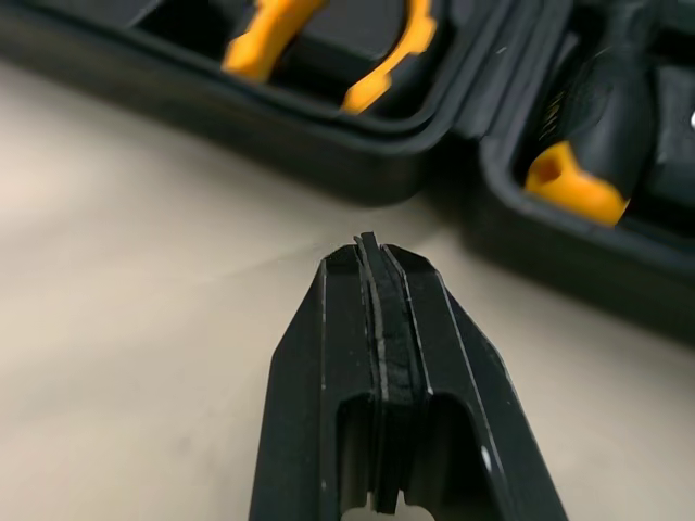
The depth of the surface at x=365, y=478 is 6 centimetres.
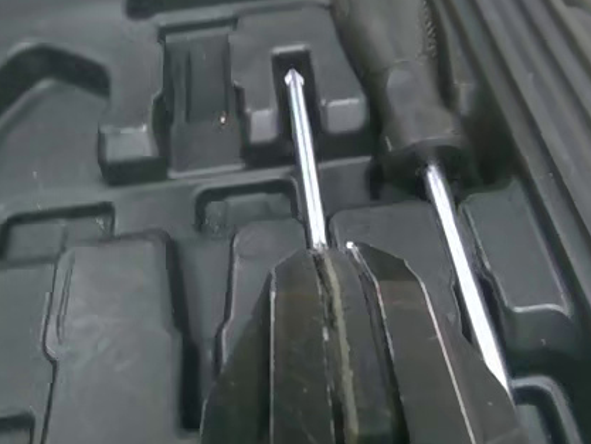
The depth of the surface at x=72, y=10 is 16 centimetres.
